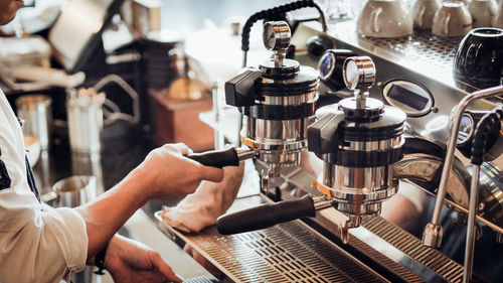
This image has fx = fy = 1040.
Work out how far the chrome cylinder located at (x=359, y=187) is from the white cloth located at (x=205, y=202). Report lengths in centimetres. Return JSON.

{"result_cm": 35.7}

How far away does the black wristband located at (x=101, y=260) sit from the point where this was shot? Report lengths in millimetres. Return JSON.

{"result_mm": 1398}

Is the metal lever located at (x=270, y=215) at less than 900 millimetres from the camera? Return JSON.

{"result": false}

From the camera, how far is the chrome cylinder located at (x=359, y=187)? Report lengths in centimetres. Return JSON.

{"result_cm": 113.9}

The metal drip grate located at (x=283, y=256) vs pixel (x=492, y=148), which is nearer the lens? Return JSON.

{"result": "pixel (x=492, y=148)"}

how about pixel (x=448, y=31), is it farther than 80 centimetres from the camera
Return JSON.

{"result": true}

